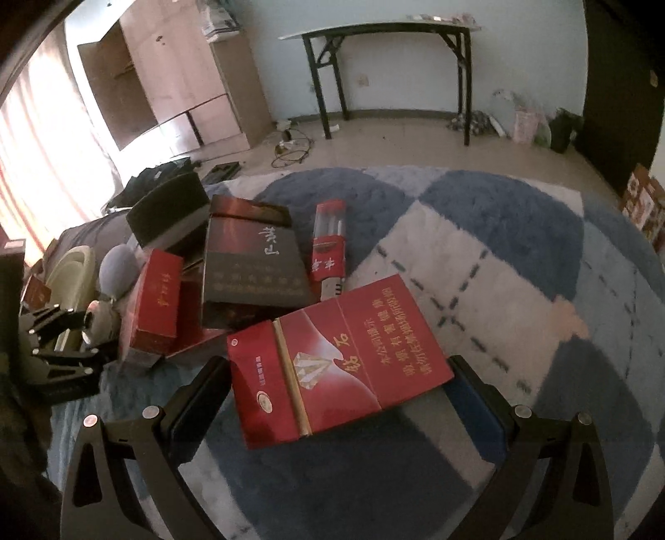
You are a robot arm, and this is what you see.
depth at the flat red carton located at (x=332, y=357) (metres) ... 0.111
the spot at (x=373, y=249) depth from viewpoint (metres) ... 0.213
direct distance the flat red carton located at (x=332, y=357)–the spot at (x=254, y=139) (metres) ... 2.100
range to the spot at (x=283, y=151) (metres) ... 1.542
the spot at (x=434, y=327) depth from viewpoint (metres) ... 0.167
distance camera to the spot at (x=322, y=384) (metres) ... 0.105
